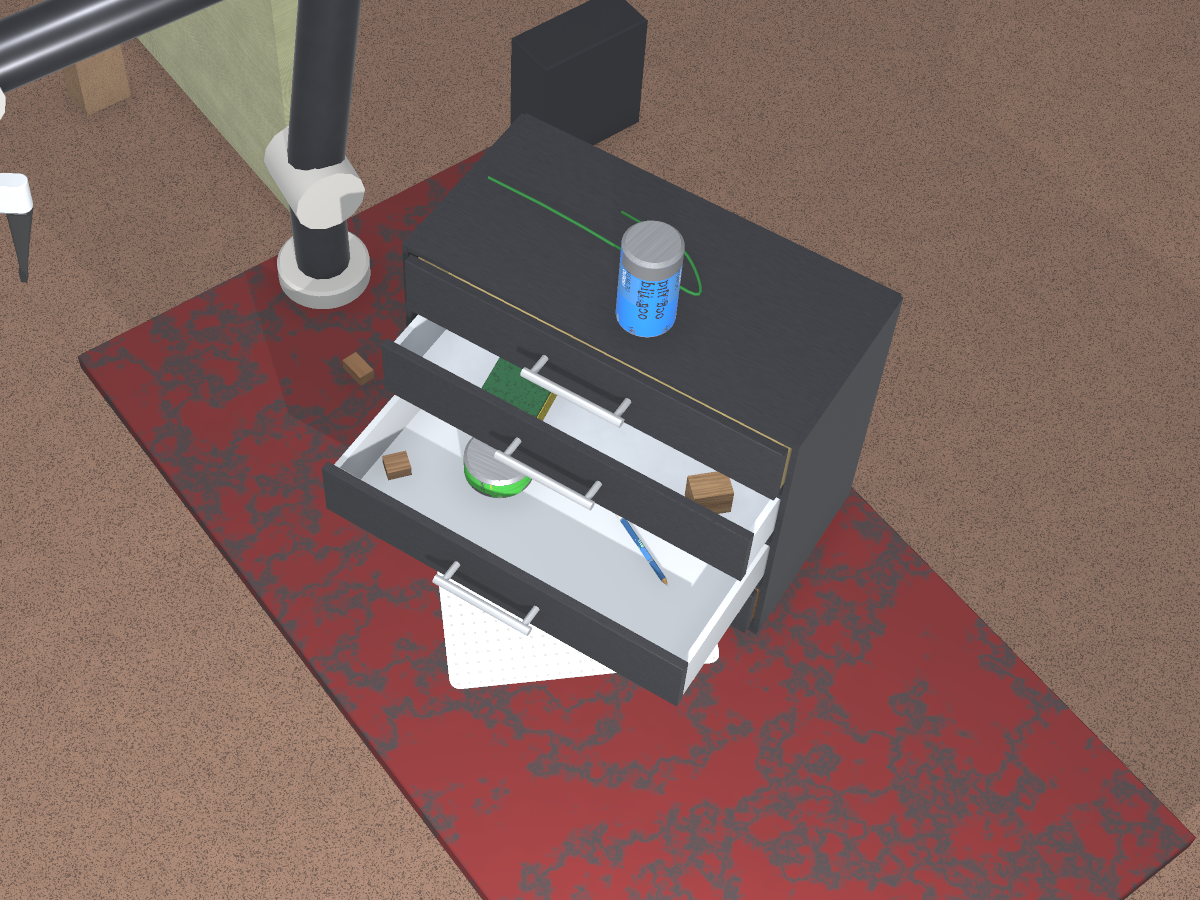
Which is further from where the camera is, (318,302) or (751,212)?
(751,212)

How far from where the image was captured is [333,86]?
230.7 centimetres

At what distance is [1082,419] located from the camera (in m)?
3.722

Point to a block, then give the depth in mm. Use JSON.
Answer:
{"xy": [711, 491], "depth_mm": 2155}

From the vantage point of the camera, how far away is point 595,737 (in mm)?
2240

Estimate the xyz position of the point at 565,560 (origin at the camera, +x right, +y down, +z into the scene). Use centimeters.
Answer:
(-4.0, 12.9, 225.1)

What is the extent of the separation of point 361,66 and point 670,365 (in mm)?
2322

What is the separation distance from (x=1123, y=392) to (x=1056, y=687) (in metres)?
0.691

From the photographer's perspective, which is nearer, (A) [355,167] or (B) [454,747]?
(B) [454,747]

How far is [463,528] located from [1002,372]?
1.800 meters

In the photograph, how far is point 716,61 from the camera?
13.926 feet

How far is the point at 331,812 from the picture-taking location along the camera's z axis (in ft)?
10.429

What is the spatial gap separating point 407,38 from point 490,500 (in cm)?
219.2

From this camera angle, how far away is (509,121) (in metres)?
4.109

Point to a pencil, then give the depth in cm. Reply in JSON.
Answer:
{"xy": [643, 549], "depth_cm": 225.7}

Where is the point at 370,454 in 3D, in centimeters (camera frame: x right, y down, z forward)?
(-27.3, 0.5, 229.3)

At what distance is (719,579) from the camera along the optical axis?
224.6cm

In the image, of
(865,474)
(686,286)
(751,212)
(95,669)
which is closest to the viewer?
(686,286)

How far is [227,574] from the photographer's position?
3431 mm
